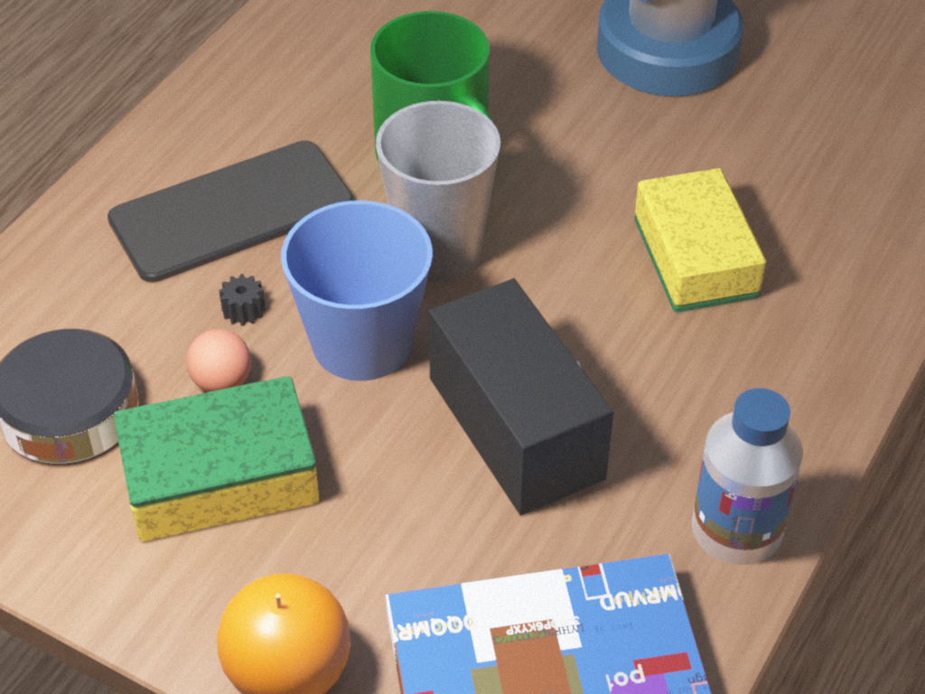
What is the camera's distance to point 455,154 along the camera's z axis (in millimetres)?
1126

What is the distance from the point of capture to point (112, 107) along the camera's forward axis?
2.192 m

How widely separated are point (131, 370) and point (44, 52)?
1333mm

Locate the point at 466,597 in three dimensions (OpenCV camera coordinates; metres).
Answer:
(0.002, 0.138, 0.949)

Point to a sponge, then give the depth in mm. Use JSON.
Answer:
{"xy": [216, 458], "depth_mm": 987}

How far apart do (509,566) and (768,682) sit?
29.04 inches

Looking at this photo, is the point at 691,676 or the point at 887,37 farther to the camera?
the point at 887,37

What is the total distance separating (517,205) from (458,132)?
9.0cm

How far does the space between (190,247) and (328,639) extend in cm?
35.0

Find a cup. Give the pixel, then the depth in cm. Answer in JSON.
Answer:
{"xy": [358, 272], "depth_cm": 109.9}

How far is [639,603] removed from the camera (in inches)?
37.30

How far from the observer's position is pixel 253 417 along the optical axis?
1008mm

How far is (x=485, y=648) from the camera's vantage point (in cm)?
92.8

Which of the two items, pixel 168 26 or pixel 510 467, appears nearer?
pixel 510 467

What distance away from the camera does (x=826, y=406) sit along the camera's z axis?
1.066 metres

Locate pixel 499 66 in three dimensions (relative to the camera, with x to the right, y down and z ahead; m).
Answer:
(0.028, -0.209, 1.281)

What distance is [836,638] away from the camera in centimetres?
168.0

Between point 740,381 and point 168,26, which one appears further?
point 168,26

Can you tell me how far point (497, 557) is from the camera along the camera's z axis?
99.2cm
